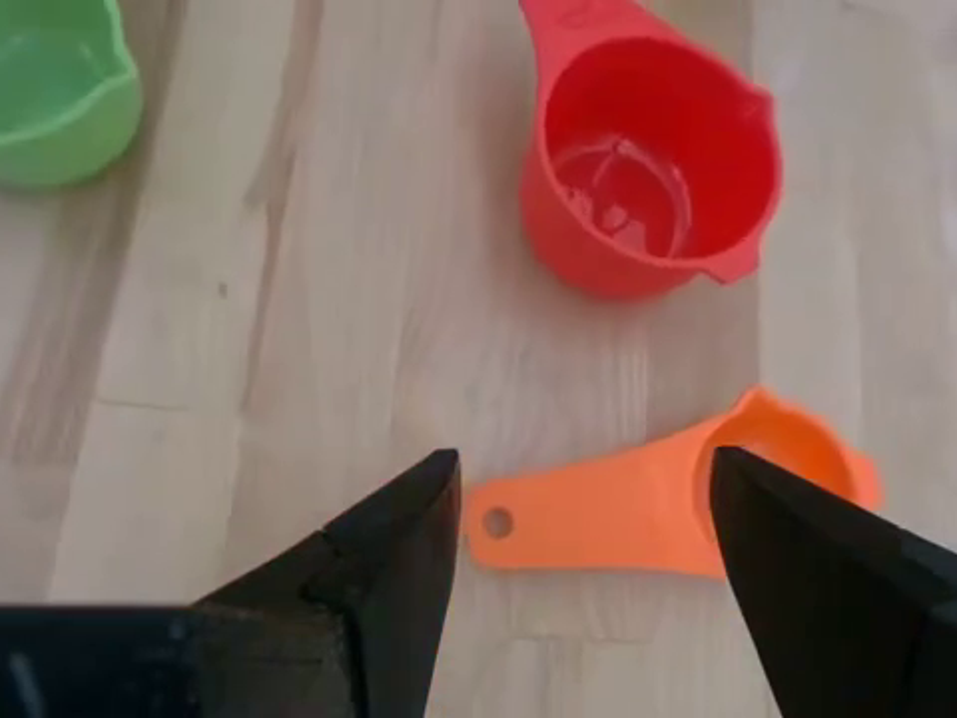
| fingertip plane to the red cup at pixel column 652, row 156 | 173 millimetres. |
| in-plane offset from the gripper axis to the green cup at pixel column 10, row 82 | Left 183 millimetres / up 68 millimetres. |
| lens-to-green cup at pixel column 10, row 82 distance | 214 millimetres. |
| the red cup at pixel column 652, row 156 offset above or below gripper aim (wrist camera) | Up 42 millimetres. |
